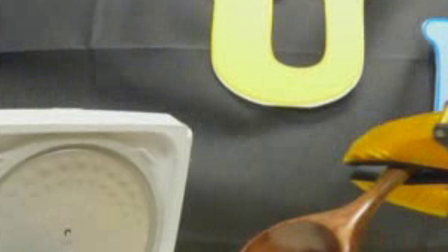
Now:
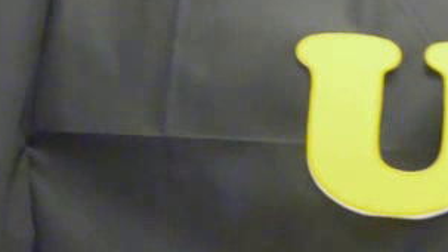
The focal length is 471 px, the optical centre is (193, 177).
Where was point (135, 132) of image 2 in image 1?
[66, 52]
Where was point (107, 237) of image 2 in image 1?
hidden
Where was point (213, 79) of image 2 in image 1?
[134, 5]
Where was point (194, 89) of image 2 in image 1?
[118, 14]
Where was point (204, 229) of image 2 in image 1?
hidden
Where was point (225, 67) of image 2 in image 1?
out of view
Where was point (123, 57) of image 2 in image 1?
out of view
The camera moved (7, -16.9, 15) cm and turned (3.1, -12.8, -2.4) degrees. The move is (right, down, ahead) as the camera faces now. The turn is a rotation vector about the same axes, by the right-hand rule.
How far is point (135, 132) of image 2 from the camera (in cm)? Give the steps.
In image 1: (66, 52)
Lens distortion: too large to triangulate
Depth ≈ 88.2 cm
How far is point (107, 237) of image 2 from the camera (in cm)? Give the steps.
In image 1: hidden, so can't triangulate
Depth ≈ 91.0 cm
